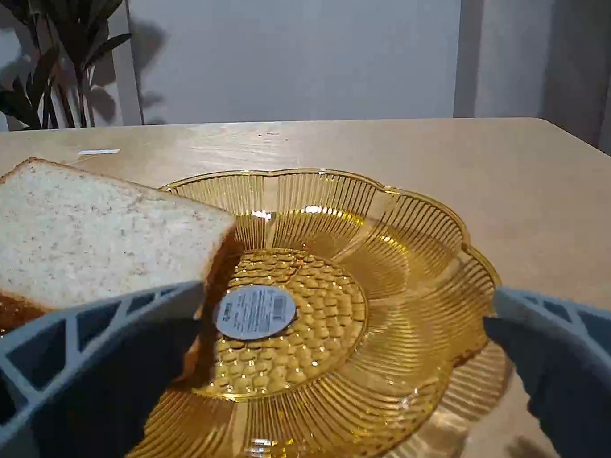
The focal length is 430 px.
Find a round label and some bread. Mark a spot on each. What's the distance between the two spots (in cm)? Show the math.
Round label: pixel (251, 311), depth ≈ 20.7 cm
Bread: pixel (53, 237), depth ≈ 18.9 cm
Difference in the image plane ≈ 9.8 cm
Depth difference = 20.7 − 18.9 = 1.8 cm
Straight-line distance = √(difference in the image plane² + depth difference²) = √(9.8² + 1.8²) = 10.0 cm
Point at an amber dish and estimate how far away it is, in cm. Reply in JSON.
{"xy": [386, 280], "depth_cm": 22.6}
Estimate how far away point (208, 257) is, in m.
0.219
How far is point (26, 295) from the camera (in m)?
0.153
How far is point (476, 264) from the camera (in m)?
0.194
